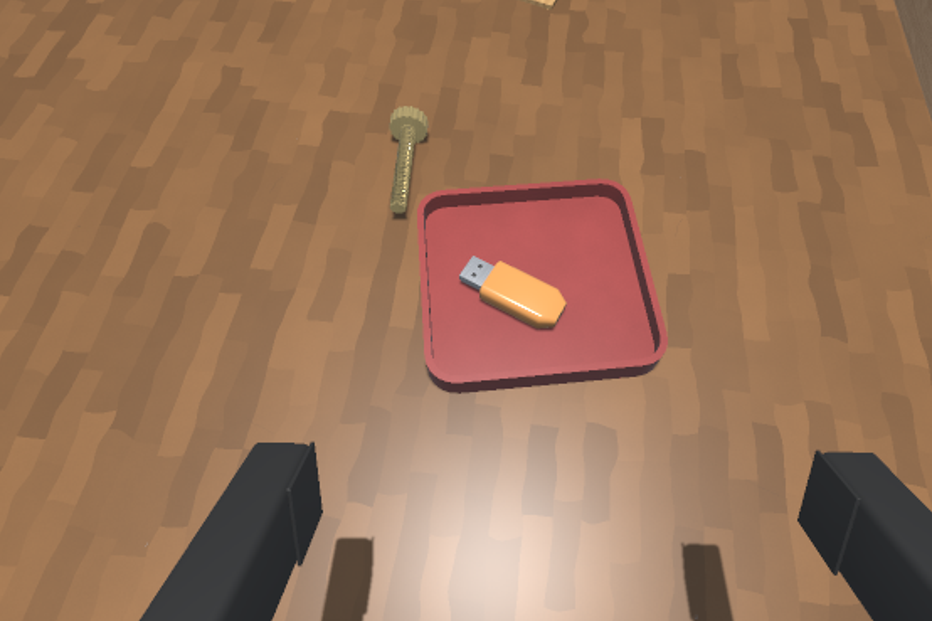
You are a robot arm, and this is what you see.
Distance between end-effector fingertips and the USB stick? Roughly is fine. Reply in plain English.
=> Close to 0.13 m.
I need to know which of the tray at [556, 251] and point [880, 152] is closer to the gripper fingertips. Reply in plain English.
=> It's the tray that's closer.
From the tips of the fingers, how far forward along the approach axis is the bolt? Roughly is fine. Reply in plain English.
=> About 0.20 m, forward only.
